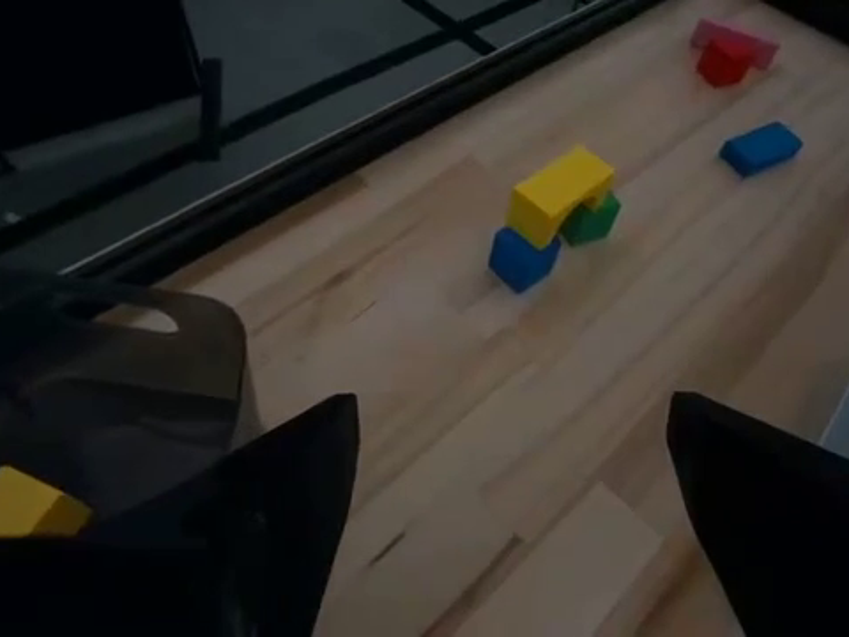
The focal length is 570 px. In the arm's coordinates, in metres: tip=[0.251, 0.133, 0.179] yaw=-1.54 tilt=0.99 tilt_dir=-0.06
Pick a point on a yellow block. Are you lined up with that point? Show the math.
Yellow block: pixel (18, 503)
Going straight down, the gripper lands at: (434, 607)
Error right in the image ≈ -0.168 m
Error up in the image ≈ 0.025 m
Image right, in the arm's axes = (cos(yaw), sin(yaw)) = (cos(-1.54), sin(-1.54)) = (0.031, -1.000)
Image up, in the arm's axes = (-sin(yaw), cos(yaw)) = (1.000, 0.031)
Move = error right · image right + error up · image up = -0.168 · (0.031, -1.000) + 0.025 · (1.000, 0.031) = (0.020, 0.169) m
Target = tip + move = (0.251, 0.133) + (0.020, 0.169) = (0.271, 0.302) m
Distance to move = √(0.020² + 0.169²) = 0.170 m
Lined up (within 0.02 m)? 0.170 ≥ 0.02, so no
